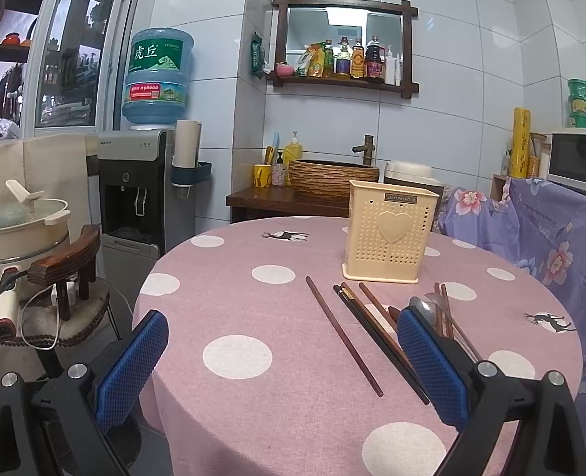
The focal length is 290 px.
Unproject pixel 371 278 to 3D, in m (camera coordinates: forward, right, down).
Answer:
(0.458, 0.130, 0.068)

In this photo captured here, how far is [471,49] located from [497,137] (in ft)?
1.681

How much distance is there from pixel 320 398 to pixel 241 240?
421mm

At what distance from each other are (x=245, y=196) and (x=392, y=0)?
1.337 meters

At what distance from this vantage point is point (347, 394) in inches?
9.01

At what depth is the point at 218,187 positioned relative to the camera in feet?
3.744

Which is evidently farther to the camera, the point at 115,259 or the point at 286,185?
the point at 286,185

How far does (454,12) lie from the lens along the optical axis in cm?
101.2

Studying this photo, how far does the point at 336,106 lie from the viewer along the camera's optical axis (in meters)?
1.328

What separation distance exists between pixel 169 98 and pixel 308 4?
94.9 centimetres

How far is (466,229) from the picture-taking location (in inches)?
35.20

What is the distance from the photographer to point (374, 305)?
385 millimetres

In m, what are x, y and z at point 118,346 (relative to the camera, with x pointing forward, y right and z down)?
(0.077, -0.057, 0.037)

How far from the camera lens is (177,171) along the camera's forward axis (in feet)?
3.000

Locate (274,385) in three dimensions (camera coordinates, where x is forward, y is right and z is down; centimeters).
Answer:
(23.7, -1.6, 13.5)

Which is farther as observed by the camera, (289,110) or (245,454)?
(289,110)

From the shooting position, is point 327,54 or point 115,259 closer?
point 115,259

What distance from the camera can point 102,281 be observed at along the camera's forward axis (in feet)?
1.890

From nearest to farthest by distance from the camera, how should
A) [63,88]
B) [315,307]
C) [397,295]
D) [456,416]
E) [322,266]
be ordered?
[456,416], [315,307], [397,295], [322,266], [63,88]

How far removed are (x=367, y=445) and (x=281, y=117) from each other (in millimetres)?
1453

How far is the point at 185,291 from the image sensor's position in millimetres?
378

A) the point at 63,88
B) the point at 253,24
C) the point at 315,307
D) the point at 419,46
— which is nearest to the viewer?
the point at 315,307

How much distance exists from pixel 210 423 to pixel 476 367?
200 mm
